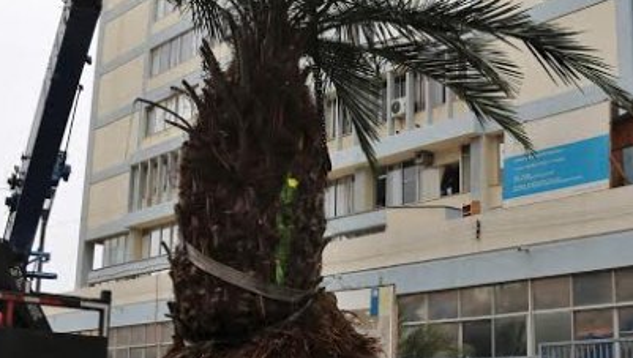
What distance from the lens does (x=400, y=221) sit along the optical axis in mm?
30695

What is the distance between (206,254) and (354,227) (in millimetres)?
27788

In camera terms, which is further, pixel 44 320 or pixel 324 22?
pixel 44 320

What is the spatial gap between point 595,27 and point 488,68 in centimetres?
1901

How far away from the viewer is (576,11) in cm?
3010

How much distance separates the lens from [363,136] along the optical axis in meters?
13.2

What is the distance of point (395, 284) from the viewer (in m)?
29.7

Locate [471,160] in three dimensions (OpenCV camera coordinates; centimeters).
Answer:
(475, -59, 3277)

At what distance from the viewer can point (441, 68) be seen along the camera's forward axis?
11.9 m

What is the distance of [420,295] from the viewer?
95.8 ft

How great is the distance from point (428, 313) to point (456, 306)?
107 centimetres

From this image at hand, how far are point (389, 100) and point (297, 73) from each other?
26.2 meters

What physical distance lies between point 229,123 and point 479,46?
3.81m

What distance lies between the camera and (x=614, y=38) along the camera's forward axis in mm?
28797

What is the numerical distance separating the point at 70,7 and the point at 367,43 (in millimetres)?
6497

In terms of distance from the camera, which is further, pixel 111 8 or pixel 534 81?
pixel 111 8

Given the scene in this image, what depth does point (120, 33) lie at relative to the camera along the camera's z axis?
53890 millimetres

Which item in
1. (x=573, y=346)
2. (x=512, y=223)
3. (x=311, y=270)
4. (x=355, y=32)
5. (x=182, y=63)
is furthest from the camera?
(x=182, y=63)

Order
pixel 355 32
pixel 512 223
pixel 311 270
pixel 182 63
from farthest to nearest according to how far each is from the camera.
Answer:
pixel 182 63 > pixel 512 223 > pixel 355 32 > pixel 311 270

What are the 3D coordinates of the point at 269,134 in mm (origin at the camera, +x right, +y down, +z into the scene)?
(-408, -383, 9227)

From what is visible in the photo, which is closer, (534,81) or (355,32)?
(355,32)

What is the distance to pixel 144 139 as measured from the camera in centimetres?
5005

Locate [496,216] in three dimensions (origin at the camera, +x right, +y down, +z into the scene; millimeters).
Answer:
(4619, 968, 27441)
